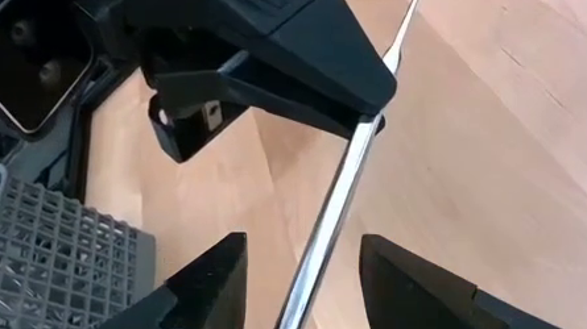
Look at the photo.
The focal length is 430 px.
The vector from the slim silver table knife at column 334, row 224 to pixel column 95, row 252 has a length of twenty-four centimetres.
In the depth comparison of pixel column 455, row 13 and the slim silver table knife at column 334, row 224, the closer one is the slim silver table knife at column 334, row 224.
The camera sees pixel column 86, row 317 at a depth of twenty-six centimetres.
